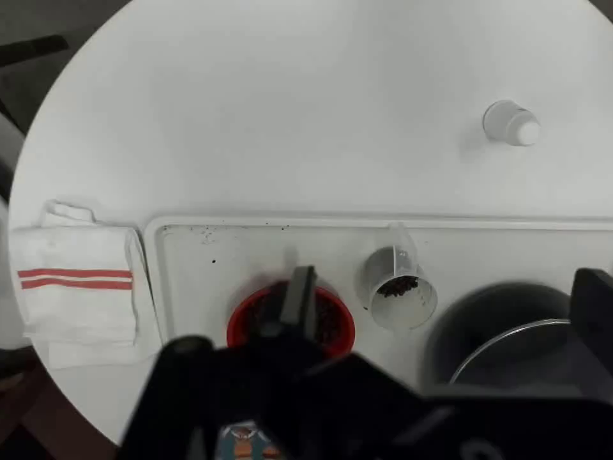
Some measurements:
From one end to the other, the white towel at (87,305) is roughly 206 millimeters.
